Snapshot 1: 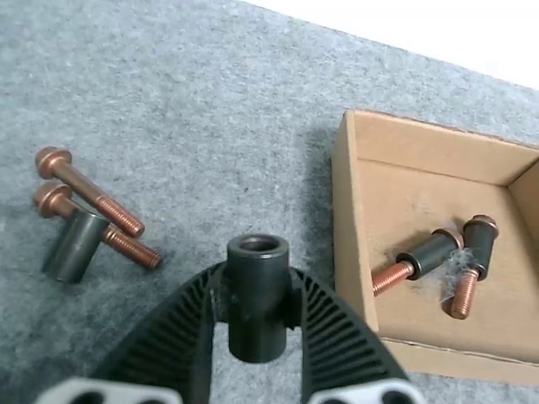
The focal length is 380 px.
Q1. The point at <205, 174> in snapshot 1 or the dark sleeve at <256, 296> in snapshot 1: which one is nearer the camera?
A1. The dark sleeve at <256, 296> in snapshot 1.

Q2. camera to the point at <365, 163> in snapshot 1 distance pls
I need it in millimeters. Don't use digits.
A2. Two hundred seventy-nine millimetres.

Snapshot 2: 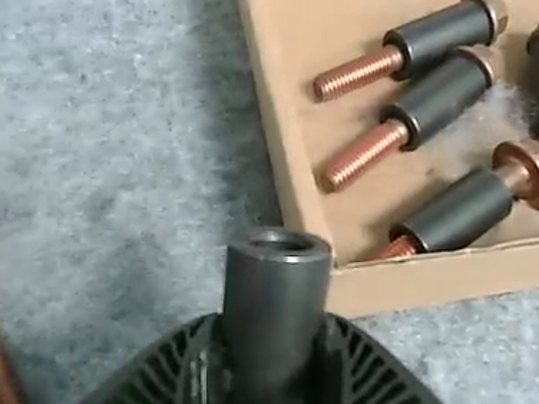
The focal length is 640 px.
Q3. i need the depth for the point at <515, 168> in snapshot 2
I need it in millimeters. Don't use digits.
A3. One hundred ninety-one millimetres.

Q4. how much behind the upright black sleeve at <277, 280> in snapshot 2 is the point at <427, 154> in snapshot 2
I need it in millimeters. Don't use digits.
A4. Ninety-seven millimetres.

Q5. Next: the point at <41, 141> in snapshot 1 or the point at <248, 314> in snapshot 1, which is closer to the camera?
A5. The point at <248, 314> in snapshot 1.

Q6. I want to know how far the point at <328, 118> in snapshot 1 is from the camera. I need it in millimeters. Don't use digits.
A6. Three hundred seven millimetres.

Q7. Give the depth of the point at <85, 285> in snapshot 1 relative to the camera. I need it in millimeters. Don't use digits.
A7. One hundred eighty-four millimetres.

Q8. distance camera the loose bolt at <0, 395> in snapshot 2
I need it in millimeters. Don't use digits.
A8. One hundred sixty-three millimetres.

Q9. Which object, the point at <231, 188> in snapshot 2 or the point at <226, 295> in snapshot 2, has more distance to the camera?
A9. The point at <231, 188> in snapshot 2.

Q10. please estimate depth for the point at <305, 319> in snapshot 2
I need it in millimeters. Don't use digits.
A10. One hundred fifteen millimetres.

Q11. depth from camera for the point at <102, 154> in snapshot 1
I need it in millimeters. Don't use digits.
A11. Two hundred thirty-five millimetres.

